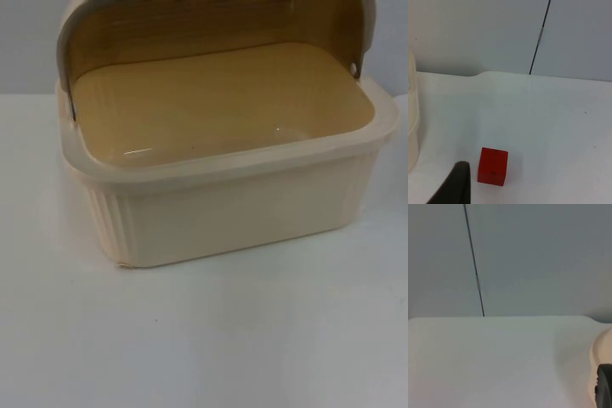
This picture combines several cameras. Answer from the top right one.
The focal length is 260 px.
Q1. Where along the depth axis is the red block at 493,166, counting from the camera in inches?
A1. 18.2in

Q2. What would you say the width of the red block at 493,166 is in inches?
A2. 2.0in

